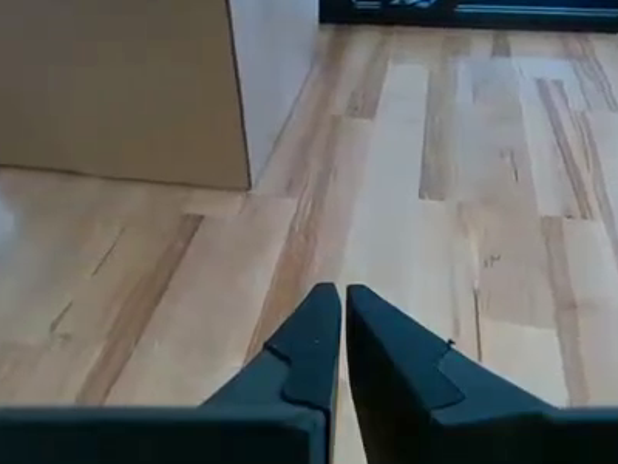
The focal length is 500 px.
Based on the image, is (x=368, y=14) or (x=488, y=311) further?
(x=368, y=14)

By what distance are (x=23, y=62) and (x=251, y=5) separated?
0.559 ft

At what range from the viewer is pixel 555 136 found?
0.44 metres

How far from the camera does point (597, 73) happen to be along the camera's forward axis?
515 millimetres

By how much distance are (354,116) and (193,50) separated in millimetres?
200

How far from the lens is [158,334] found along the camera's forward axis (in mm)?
310

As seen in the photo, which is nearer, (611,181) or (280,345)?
(280,345)

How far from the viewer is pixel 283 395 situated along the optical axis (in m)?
0.06

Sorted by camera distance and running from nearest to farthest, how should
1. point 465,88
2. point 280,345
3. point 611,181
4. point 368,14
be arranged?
point 280,345 → point 611,181 → point 465,88 → point 368,14

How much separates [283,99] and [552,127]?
0.24 metres

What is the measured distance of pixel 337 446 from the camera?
0.26 meters

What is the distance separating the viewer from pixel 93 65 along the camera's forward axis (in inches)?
13.47

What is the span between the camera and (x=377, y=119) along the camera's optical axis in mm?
474

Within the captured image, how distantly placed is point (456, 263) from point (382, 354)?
28.1 centimetres

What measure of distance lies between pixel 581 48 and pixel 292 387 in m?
0.62

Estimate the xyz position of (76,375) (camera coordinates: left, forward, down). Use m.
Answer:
(0.138, 0.293, 0.085)

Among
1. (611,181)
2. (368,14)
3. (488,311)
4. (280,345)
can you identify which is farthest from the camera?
(368,14)

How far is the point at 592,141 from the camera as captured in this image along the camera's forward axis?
429 mm

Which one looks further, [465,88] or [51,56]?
[465,88]

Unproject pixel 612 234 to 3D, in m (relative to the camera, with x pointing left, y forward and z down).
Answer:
(-0.212, 0.352, 0.002)

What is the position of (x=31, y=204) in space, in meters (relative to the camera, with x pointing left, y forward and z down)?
(0.230, 0.407, -0.022)

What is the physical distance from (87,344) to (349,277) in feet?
0.56

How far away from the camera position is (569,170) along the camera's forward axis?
1.327 feet
